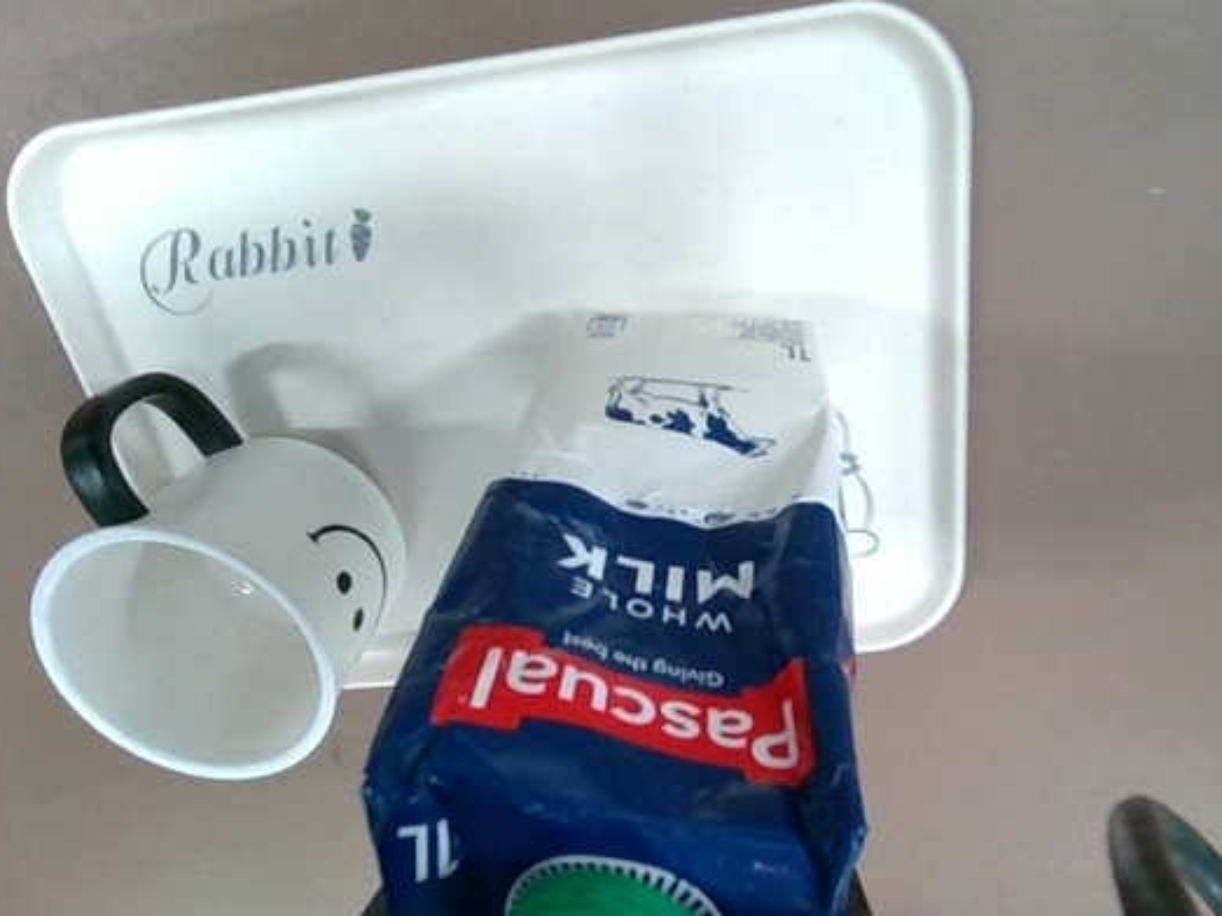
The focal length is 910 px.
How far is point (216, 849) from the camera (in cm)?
45.0
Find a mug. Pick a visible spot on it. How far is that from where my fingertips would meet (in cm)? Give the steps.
Where the fingertips would meet: at (626, 875), depth ≈ 16.4 cm
Mug: at (213, 639), depth ≈ 32.6 cm
Ahead = object depth - fingertip depth = 32.6 - 16.4 = 16.2 cm
Right of the fingertips ≈ -16.1 cm
Down from the fingertips ≈ -2.6 cm
Distance = sqrt(ahead^2 + right^2 + down^2) = sqrt(16.2^2 + (-16.1)^2 + (-2.6)^2) = 23.0 cm
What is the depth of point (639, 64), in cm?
26.6
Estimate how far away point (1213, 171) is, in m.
0.273
